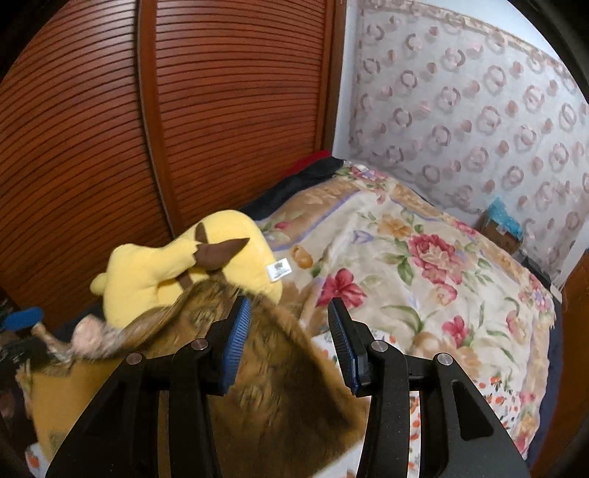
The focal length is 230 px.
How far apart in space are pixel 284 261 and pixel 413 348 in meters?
0.380

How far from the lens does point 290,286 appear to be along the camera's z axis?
586 millimetres

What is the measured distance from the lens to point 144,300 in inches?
12.42

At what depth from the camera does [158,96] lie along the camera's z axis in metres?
0.392

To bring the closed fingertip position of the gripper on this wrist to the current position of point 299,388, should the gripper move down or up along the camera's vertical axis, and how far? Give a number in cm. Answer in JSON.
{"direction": "down", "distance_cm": 5.0}

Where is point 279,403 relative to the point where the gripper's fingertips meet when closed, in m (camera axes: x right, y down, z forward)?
(-0.006, 0.058, -0.019)

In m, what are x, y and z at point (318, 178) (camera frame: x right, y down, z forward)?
(0.123, -0.270, 0.915)

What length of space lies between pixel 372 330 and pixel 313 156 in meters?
0.756

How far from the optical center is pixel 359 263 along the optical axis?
26.30 inches

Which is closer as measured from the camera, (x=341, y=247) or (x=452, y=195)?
(x=341, y=247)

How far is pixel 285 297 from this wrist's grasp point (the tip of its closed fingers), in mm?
443

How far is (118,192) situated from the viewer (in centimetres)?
47.4

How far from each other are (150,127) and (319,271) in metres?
0.589

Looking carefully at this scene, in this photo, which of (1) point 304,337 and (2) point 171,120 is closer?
(1) point 304,337

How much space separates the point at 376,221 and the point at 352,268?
0.928 ft

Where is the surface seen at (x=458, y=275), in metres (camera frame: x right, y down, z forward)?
(0.612, 0.116, 0.642)

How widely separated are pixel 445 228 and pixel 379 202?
13.23 inches

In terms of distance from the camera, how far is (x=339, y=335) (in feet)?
0.312

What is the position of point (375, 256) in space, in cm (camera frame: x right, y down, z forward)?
(28.0, 4.0, 69.7)

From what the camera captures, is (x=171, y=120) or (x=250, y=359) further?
(x=171, y=120)

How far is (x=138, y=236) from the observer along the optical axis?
0.583m

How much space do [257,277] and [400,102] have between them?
1675mm

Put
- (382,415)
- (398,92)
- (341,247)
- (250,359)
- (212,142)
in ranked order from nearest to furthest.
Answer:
1. (382,415)
2. (250,359)
3. (212,142)
4. (341,247)
5. (398,92)

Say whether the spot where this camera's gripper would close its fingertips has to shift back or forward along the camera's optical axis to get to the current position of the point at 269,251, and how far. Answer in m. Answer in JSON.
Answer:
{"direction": "forward", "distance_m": 0.308}

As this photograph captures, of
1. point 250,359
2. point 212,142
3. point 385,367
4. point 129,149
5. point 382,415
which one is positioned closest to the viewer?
point 382,415

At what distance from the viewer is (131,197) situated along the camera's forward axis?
0.515 meters

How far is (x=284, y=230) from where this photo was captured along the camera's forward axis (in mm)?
696
